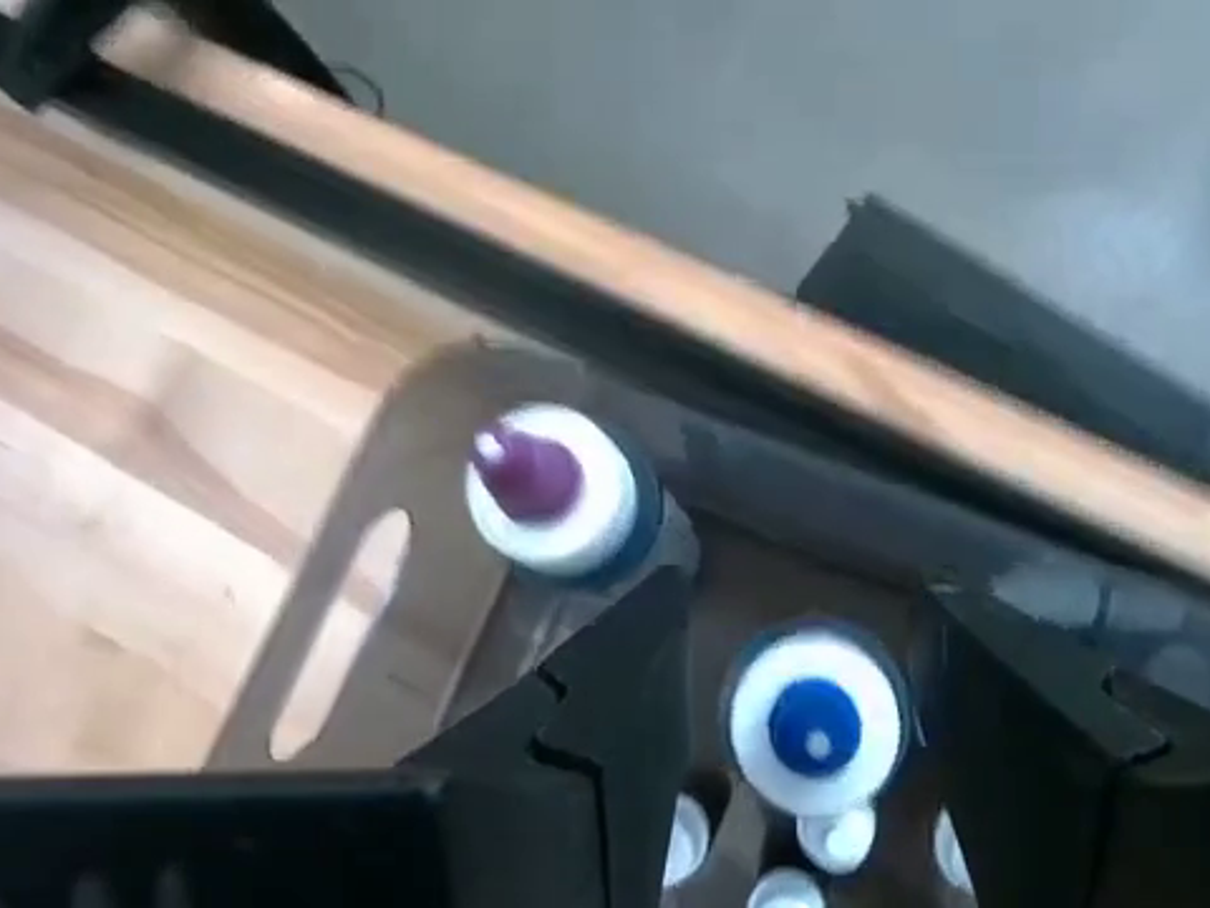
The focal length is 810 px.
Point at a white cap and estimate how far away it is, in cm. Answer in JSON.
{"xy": [835, 836], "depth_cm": 17.6}
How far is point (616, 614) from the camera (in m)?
0.088
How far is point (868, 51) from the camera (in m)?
1.226
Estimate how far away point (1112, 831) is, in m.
0.059
